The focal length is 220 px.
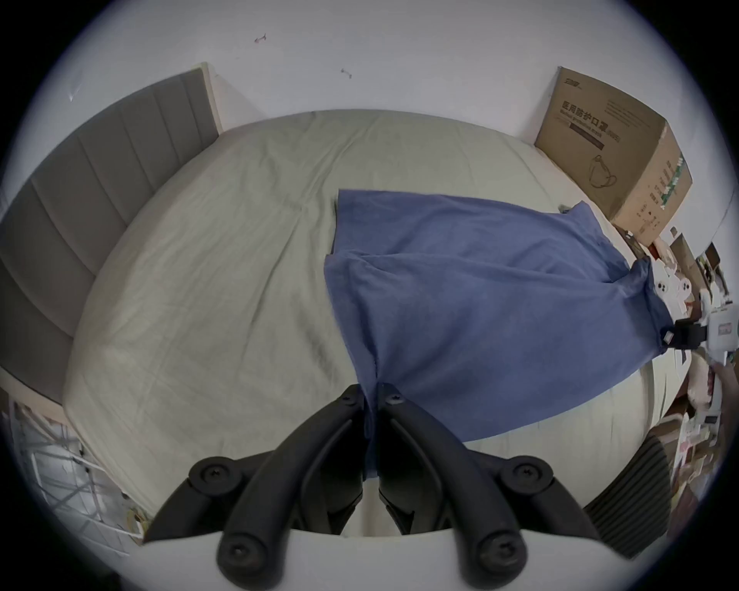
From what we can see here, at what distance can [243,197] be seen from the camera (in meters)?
0.317

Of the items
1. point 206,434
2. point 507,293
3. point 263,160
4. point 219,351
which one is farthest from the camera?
point 263,160

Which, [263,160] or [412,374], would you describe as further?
[263,160]

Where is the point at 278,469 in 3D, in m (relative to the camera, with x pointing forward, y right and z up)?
(0.043, -0.025, -0.047)

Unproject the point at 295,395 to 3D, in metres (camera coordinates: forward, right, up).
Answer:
(0.166, -0.063, -0.084)

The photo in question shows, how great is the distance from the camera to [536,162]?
1.722 ft

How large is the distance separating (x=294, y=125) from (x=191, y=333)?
2.371 feet

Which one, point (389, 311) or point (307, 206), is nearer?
point (389, 311)

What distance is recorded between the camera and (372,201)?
29.4 cm

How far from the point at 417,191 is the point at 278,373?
32.3 cm

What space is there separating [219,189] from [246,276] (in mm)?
277

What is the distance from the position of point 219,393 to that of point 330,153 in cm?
46.7

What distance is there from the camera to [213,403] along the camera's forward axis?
15.5 cm

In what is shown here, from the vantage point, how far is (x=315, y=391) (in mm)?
169

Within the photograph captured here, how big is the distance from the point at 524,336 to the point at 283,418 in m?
0.238

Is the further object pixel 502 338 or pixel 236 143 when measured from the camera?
pixel 236 143

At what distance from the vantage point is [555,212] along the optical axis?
34.6cm

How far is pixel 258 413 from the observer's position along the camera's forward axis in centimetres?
15.6

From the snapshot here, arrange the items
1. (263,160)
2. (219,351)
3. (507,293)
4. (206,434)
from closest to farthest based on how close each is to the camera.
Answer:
(206,434) → (219,351) → (507,293) → (263,160)

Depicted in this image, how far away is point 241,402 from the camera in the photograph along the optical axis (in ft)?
0.520

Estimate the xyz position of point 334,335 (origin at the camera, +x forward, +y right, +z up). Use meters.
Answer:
(0.196, -0.032, -0.036)

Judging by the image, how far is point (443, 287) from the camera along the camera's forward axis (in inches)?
7.86

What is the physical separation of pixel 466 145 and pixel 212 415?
0.770 m
